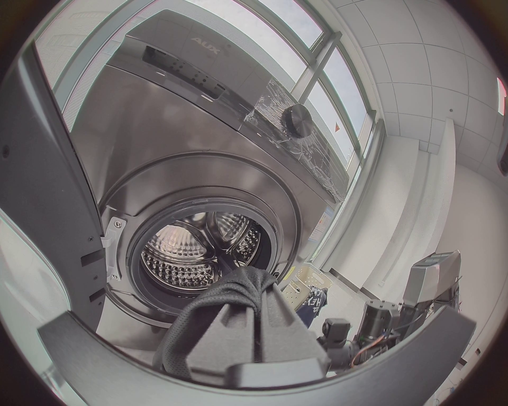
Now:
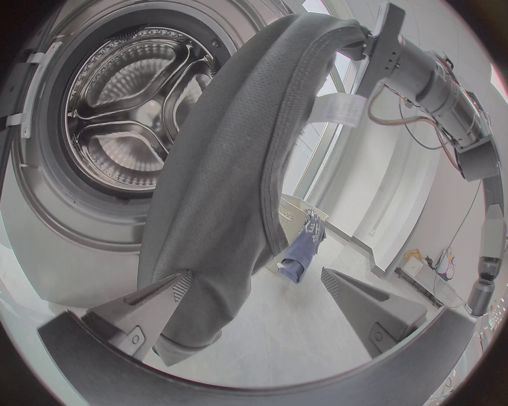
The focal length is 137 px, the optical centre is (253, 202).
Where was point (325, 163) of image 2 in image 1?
[339, 217]
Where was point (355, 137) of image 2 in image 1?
[369, 190]
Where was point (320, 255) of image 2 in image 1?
[324, 311]
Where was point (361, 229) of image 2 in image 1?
[370, 280]
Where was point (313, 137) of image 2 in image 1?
hidden
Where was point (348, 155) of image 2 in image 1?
[361, 208]
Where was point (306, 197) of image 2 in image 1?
[318, 249]
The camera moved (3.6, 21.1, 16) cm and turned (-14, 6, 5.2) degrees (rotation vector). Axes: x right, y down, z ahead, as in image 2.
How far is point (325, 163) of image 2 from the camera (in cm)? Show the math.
Match in image 1: (339, 217)
Lens distortion: too large to triangulate
Estimated depth ≈ 182.5 cm
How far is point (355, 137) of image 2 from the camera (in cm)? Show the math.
Match in image 1: (369, 190)
Lens distortion: too large to triangulate
Estimated depth ≈ 170.4 cm
